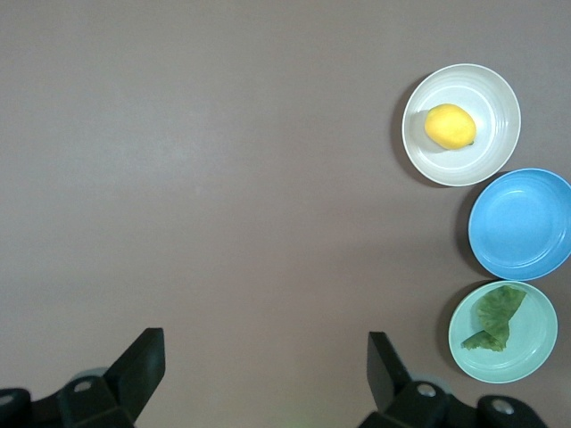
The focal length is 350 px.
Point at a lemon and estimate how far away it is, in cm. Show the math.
Location: (450, 126)
Opposite edges: (425, 126), (475, 126)
Size in pixels = 475 − 425 = 50 px
Physical size ≈ 7.4 cm
Depth = focal length × physical size / size in pixels = 350 × 7.4 / 50 = 51.8 cm
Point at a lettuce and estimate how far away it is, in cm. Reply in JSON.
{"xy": [493, 316], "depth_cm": 62.6}
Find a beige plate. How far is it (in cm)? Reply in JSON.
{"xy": [486, 160], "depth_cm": 58.4}
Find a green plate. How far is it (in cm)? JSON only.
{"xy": [526, 361], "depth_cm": 64.4}
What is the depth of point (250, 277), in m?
0.623
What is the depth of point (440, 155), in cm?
58.8
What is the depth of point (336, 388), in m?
0.655
